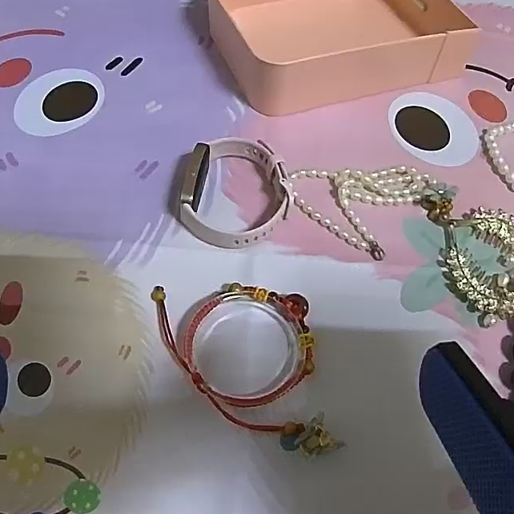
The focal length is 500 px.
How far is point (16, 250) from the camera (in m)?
0.266
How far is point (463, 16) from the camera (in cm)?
31.3
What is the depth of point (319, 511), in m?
0.188
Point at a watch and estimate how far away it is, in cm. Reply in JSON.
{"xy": [203, 154], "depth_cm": 28.6}
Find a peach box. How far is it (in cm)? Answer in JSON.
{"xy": [323, 27], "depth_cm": 37.0}
